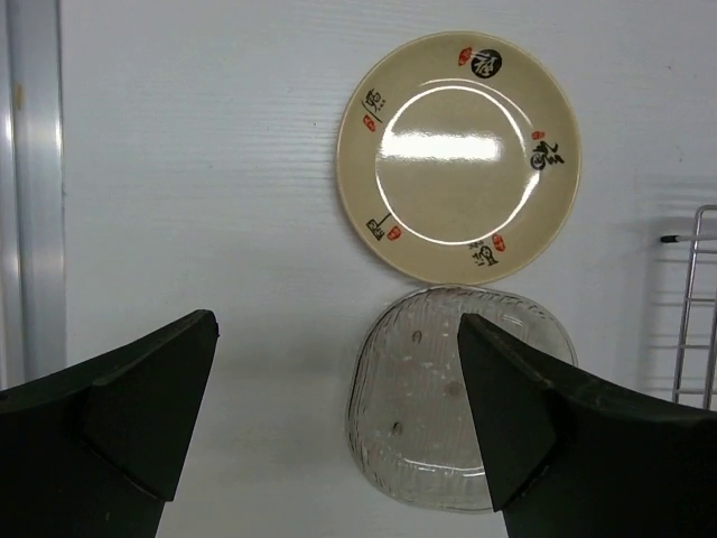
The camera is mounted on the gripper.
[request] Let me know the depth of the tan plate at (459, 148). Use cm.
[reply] 28.1 cm.
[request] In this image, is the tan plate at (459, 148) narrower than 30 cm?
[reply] Yes.
